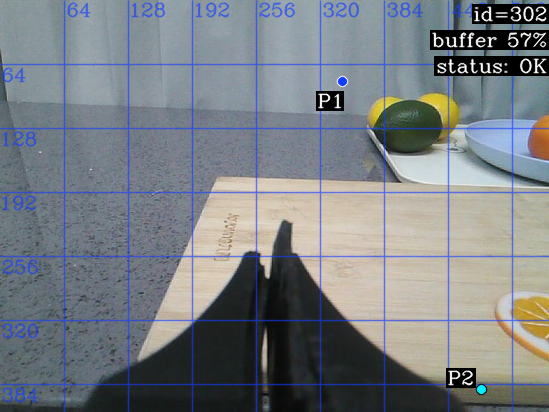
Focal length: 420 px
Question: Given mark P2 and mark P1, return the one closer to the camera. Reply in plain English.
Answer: In this photo, of mark P2 and mark P1, the one closer to the camera is mark P2.

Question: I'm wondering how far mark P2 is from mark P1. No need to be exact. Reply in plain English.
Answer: Measured point to point, mark P1 and mark P2 are 63 cm apart.

